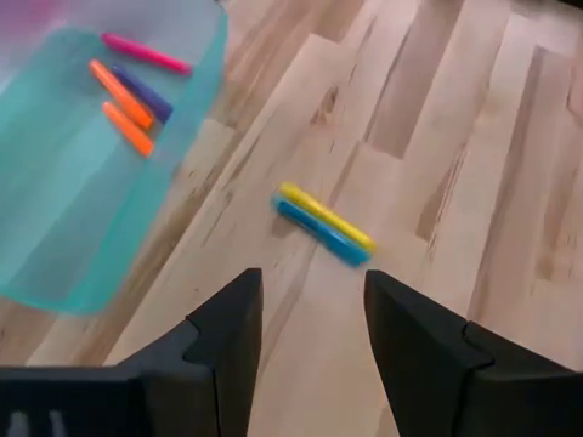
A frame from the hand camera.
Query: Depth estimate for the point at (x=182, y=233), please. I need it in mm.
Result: 297 millimeters
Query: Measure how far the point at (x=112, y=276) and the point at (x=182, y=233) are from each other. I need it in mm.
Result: 58 millimeters
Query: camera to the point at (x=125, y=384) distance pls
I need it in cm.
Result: 3.4 centimeters
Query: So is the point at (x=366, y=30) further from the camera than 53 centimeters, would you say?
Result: no
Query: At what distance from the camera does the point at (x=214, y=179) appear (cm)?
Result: 31.9 centimeters
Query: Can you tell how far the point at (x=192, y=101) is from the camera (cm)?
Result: 34.7 centimeters
